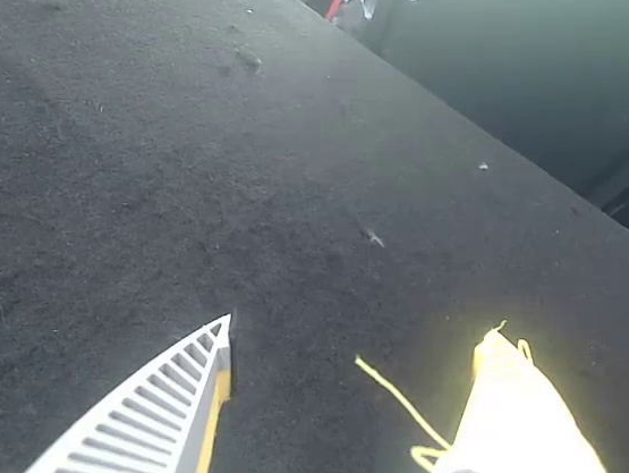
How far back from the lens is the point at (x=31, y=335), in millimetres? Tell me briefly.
About 202 mm.

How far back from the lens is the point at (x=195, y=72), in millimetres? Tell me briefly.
About 353 mm.

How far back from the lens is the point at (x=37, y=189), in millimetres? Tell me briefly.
About 247 mm.

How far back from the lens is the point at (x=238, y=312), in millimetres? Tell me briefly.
About 240 mm.

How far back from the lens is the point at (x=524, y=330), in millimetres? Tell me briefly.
About 294 mm.

